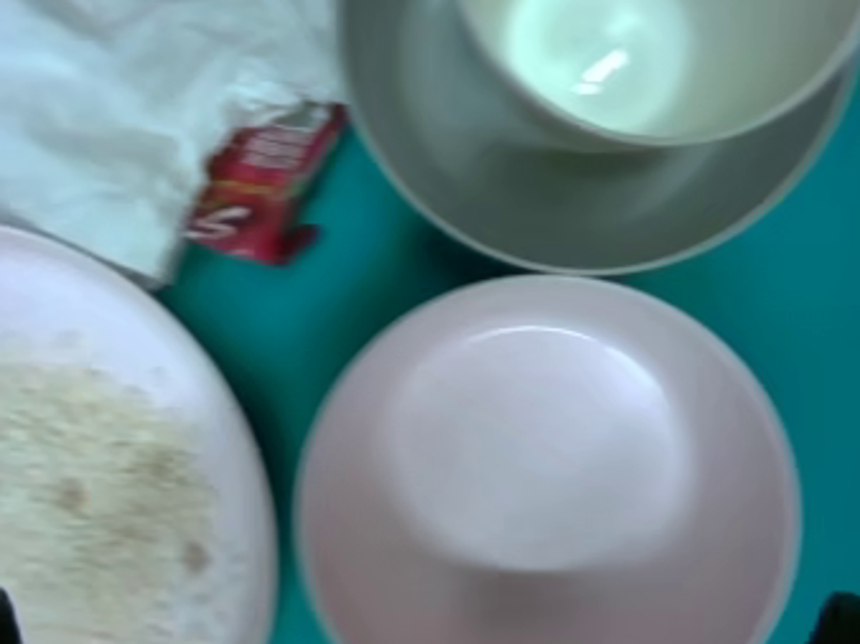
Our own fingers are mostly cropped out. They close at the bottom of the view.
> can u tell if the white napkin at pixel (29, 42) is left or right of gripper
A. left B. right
A.
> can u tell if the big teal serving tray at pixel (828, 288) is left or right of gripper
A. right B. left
A.
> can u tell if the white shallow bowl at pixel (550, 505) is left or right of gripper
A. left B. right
B.
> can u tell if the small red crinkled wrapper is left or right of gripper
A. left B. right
A.
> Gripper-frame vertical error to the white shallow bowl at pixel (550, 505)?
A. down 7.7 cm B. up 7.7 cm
A.
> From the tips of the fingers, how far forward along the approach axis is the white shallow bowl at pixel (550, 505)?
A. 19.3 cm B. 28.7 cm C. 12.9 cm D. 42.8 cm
C.
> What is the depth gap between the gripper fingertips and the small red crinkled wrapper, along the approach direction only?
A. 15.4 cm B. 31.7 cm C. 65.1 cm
A.
